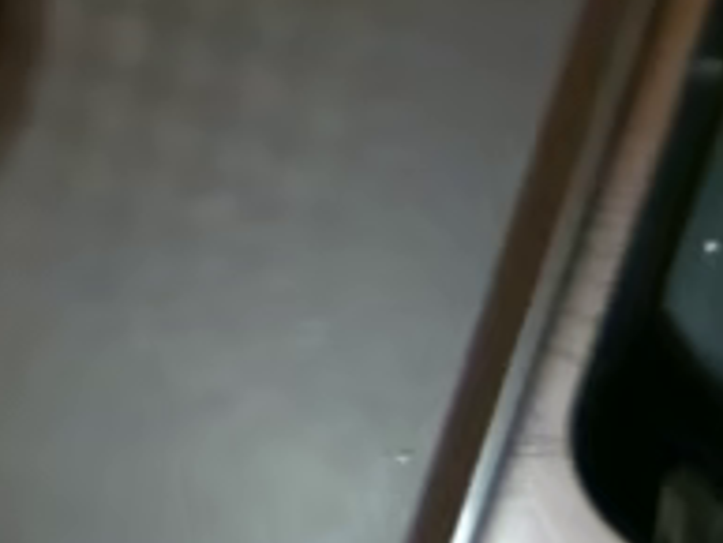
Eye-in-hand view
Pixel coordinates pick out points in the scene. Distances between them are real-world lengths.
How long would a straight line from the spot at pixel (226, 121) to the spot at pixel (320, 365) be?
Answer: ~6.2 centimeters
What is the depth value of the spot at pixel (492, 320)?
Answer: ~27.7 centimeters
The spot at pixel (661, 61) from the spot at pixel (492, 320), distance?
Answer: ~6.8 centimeters
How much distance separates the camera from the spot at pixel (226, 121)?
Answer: ~28.4 centimeters
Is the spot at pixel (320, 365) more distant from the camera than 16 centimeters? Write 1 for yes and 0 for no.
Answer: 1
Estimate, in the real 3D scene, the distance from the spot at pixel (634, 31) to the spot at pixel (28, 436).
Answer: ~18.5 centimeters
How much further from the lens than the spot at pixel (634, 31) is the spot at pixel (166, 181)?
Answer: ~4.1 centimeters
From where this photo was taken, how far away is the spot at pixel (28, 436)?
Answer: ~32.1 centimeters
